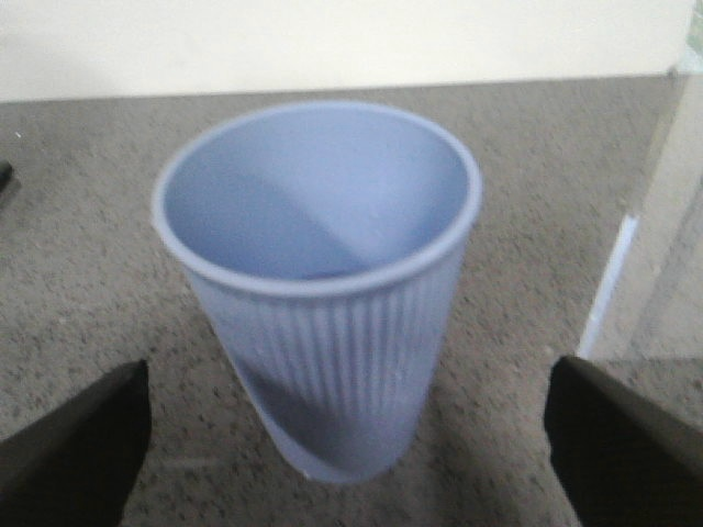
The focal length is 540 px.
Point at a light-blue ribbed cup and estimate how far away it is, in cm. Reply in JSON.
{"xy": [315, 220], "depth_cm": 18.6}
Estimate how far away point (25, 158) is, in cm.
36.5
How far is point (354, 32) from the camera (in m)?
0.400
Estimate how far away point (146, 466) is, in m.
0.194
